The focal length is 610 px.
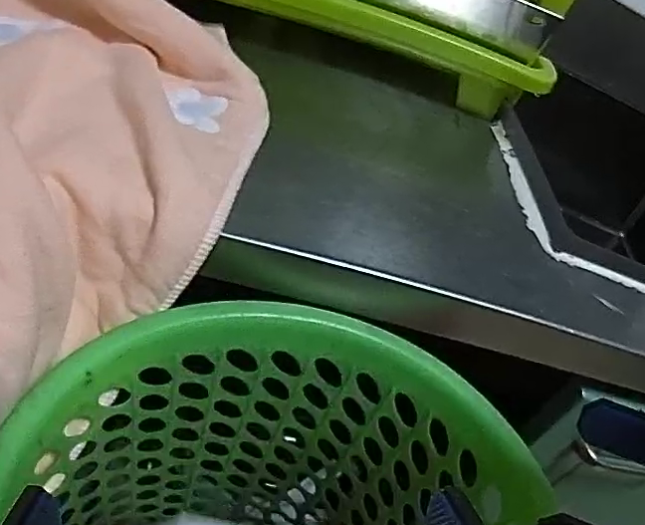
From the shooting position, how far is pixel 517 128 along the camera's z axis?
1.642 ft

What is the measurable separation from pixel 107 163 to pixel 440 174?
0.706 ft

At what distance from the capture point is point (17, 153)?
0.240 meters

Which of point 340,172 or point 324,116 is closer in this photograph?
point 340,172

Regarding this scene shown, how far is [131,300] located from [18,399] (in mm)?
76

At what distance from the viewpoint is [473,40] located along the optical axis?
43.0 cm

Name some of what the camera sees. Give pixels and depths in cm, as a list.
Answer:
- green basket (41, 451): 22.4 cm

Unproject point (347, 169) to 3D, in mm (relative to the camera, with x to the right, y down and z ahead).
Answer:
(16, -55, 363)

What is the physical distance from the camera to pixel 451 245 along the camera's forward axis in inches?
13.60

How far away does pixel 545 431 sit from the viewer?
0.399m

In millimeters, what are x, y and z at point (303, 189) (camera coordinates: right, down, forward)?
(-10, -40, 334)

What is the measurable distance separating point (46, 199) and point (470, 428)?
23.0 cm

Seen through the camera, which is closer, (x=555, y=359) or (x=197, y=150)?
(x=197, y=150)

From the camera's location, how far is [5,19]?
1.242 ft

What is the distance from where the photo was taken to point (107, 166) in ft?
0.923

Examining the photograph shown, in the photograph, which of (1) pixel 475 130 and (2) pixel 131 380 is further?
(1) pixel 475 130

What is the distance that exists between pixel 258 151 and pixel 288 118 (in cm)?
5.1

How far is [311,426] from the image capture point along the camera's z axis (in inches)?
13.57
